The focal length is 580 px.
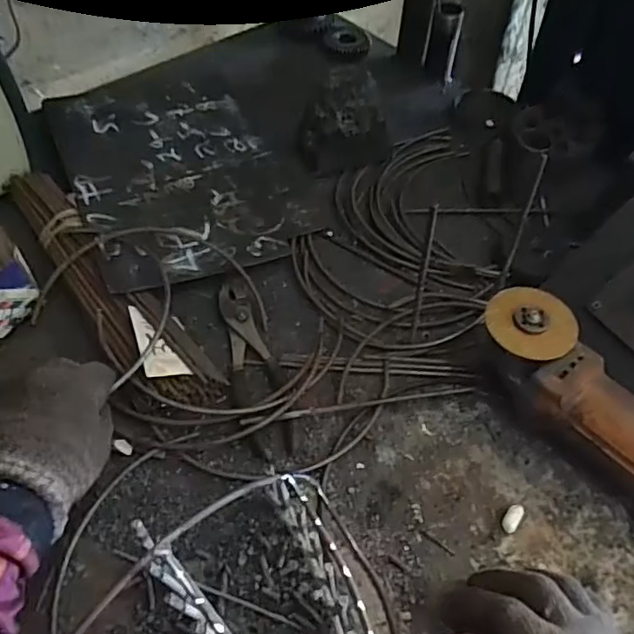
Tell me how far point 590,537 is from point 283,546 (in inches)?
9.67

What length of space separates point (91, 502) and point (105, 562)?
51 mm

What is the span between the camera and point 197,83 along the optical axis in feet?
2.795

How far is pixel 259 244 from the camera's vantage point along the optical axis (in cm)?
63.8

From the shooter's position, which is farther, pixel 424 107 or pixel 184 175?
pixel 424 107

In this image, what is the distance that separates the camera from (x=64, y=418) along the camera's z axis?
39.8 centimetres

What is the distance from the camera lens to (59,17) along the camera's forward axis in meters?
0.810

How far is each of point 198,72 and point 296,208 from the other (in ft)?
1.100

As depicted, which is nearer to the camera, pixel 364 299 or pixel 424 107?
pixel 364 299

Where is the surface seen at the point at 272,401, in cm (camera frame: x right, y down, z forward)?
(-4.1, 7.7, 52.6)

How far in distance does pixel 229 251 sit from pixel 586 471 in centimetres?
40.5

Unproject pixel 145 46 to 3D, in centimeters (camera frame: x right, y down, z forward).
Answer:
(-27.0, -42.7, 91.7)

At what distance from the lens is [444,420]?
0.534 meters

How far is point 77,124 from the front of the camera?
29.82 inches

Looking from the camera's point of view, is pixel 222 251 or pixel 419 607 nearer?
pixel 419 607

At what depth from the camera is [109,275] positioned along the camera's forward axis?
0.581 m

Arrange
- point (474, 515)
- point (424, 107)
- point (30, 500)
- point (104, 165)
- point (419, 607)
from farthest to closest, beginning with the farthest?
1. point (424, 107)
2. point (104, 165)
3. point (474, 515)
4. point (419, 607)
5. point (30, 500)

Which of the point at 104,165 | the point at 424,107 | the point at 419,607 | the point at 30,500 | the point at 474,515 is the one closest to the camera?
the point at 30,500

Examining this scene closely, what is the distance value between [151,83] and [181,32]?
0.152 metres

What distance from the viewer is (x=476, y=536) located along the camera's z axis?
46.6 centimetres

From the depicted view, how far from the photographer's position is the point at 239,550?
0.454 metres

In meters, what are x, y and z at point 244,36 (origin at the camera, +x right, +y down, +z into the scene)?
(-0.118, -0.455, 0.941)

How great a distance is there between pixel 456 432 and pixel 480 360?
3.30 inches
